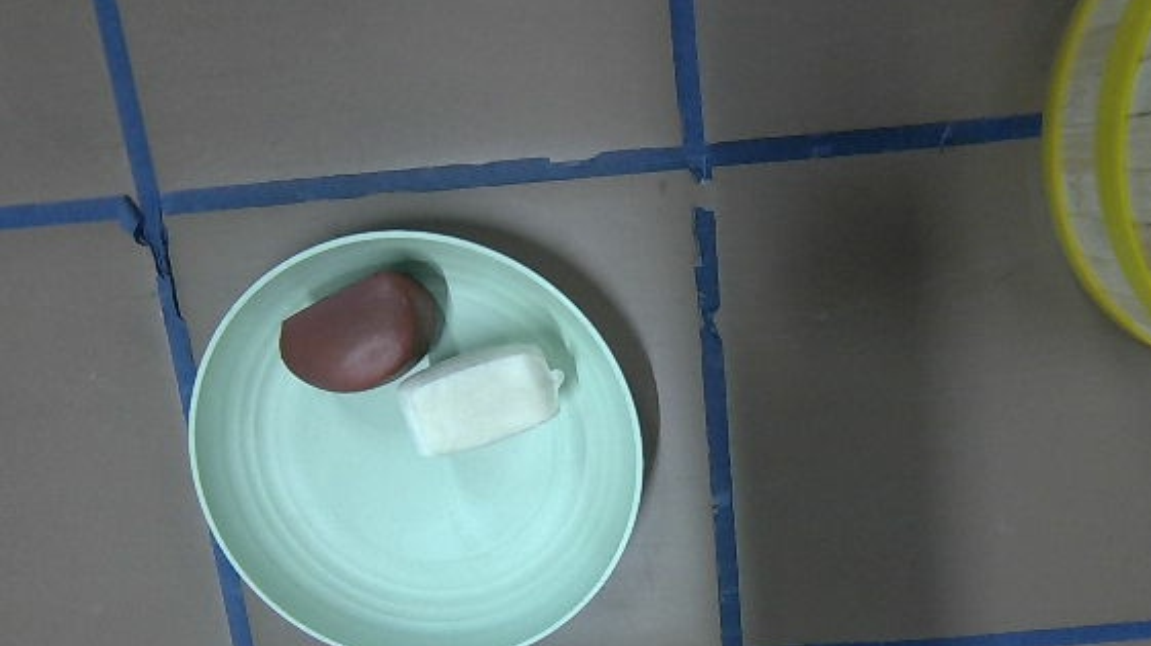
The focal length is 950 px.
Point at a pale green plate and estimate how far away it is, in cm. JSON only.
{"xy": [407, 558], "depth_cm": 45.1}
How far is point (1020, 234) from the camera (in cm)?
41.2
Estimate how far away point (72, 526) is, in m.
0.46
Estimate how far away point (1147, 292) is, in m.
0.35
